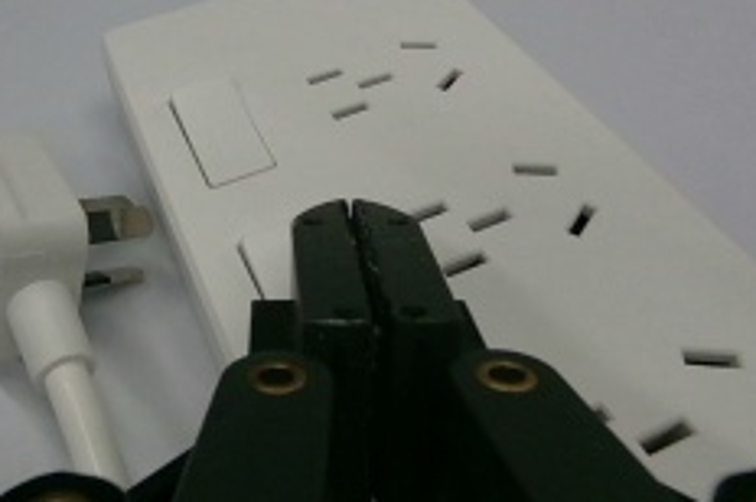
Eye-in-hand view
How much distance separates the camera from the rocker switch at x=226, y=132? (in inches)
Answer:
Its depth is about 6 in.
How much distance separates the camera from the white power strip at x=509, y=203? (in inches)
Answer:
Its depth is about 5 in.
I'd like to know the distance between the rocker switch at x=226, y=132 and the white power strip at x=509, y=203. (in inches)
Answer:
Approximately 2 in.
